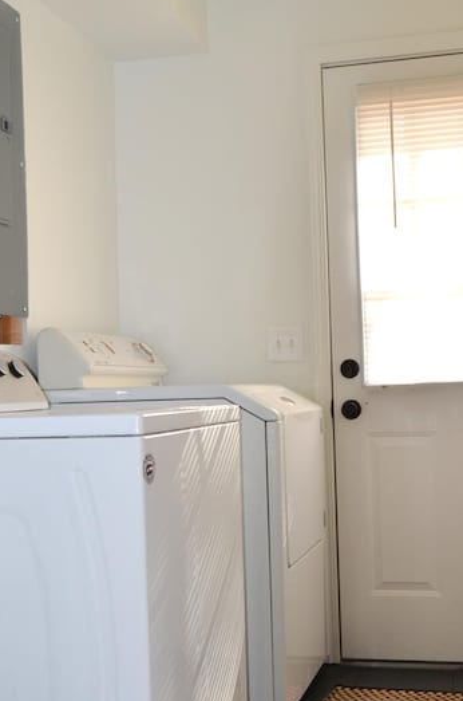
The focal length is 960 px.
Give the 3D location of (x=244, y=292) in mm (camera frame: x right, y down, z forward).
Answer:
(46, -202, 3381)

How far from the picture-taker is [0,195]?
2.68 meters

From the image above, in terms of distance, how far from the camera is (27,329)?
2.82 m

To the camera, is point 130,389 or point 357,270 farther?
point 357,270

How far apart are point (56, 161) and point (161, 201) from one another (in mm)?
515

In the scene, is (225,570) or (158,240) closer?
(225,570)

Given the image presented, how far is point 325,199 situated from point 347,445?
0.85 metres

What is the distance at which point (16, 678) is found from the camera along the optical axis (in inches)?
68.5

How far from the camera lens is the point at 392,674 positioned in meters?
3.07

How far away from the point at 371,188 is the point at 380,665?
1603 millimetres

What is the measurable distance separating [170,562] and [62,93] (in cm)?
183

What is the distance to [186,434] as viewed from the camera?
1935 mm

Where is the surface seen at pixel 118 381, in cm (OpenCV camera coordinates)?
(-35, 10, 302)

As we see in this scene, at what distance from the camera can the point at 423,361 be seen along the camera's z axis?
3.15m

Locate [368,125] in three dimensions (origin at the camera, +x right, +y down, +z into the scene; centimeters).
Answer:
(47, -76, 325)

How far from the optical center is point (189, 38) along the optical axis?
3309 mm

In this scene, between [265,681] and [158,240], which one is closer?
[265,681]

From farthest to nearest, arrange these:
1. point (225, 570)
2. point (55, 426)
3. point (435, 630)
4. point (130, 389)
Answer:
point (435, 630)
point (130, 389)
point (225, 570)
point (55, 426)

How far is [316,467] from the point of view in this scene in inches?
118

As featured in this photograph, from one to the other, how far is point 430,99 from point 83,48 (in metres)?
1.18

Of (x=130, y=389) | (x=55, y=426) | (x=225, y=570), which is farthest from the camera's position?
(x=130, y=389)

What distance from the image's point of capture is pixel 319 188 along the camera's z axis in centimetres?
330

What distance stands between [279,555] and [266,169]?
57.5 inches
